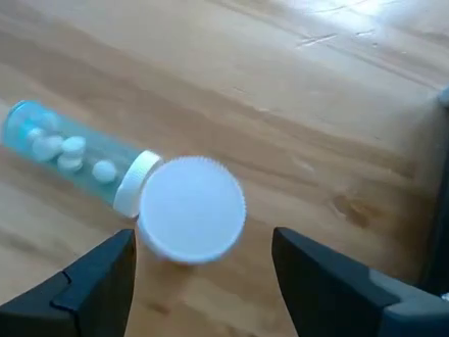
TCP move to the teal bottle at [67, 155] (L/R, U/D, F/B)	Left by 5.8cm / up by 1.7cm / forward by 4.1cm
